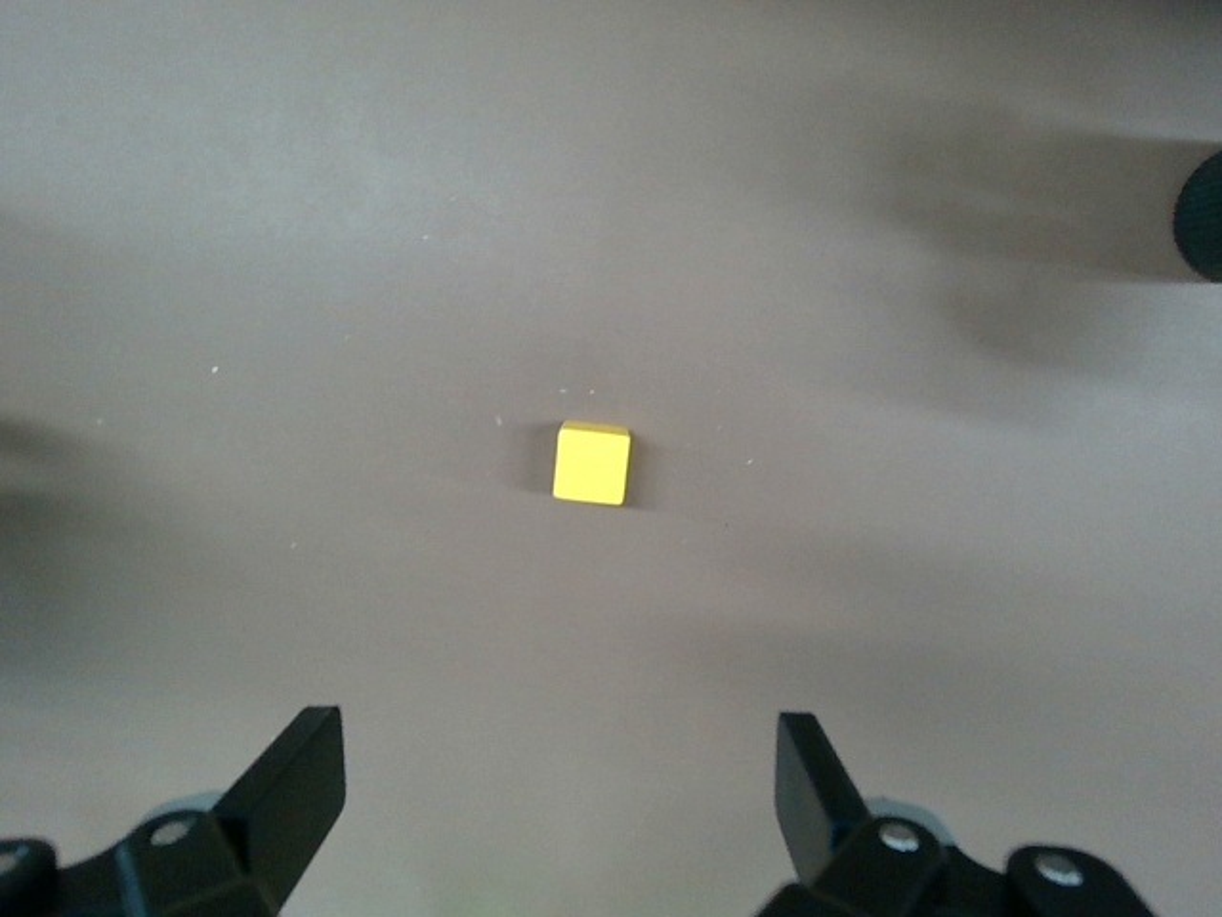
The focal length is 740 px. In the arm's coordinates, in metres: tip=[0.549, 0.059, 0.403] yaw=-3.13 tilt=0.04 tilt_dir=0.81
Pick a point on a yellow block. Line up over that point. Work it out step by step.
Yellow block: pixel (594, 465)
Where the gripper would land: (610, 472)
Gap right in the picture ≈ -0.011 m
Gap up in the picture ≈ 0.005 m
Picture right, in the arm's axes = (cos(yaw), sin(yaw)) = (cos(-3.13), sin(-3.13)) = (-1.000, -0.012)
Picture up, in the arm's axes = (-sin(yaw), cos(yaw)) = (0.012, -1.000)
Move = gap right * picture right + gap up * picture up = -0.011 * (-1.000, -0.012) + 0.005 * (0.012, -1.000) = (0.011, -0.005) m
Target = tip + move = (0.549, 0.059) + (0.011, -0.005) = (0.560, 0.054) m
Distance to move = sqrt(0.011^2 + (-0.005)^2) = 0.012 m
Lined up before moving (within 0.02 m)? 0.012 < 0.02, so yes
